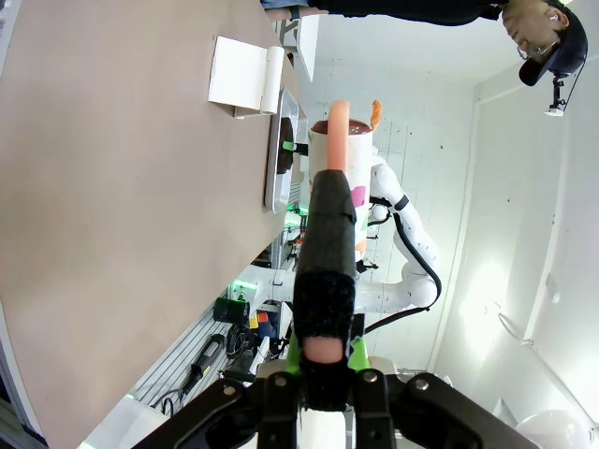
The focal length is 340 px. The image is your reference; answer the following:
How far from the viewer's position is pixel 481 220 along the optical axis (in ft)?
10.77

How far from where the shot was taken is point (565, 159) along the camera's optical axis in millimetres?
1837

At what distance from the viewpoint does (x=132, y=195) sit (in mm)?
305

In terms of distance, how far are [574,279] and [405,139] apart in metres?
2.59

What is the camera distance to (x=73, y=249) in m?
0.23

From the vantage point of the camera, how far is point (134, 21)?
0.802 feet

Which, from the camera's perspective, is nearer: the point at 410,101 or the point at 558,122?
the point at 558,122

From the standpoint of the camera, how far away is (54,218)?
0.20 m

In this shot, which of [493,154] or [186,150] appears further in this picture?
[493,154]

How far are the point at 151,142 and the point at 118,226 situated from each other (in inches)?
3.81

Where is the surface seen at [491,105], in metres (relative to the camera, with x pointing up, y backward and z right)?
(1.340, -3.089, 2.071)

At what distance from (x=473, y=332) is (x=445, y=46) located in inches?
115.32

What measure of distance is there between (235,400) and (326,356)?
3.3 centimetres

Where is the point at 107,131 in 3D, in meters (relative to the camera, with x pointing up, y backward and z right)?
(0.084, -0.250, -0.164)

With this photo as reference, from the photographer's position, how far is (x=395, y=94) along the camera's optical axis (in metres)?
3.73

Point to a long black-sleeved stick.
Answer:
[328, 243]

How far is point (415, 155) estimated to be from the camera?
3.79 meters
